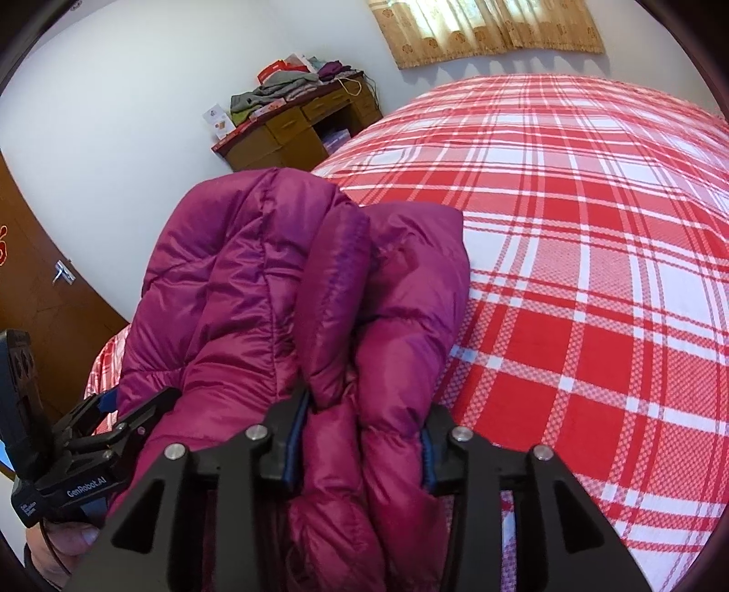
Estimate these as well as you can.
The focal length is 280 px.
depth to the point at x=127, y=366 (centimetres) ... 14.6
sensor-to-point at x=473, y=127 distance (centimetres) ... 31.9
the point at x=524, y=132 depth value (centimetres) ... 25.6
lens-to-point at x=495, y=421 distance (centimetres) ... 10.2
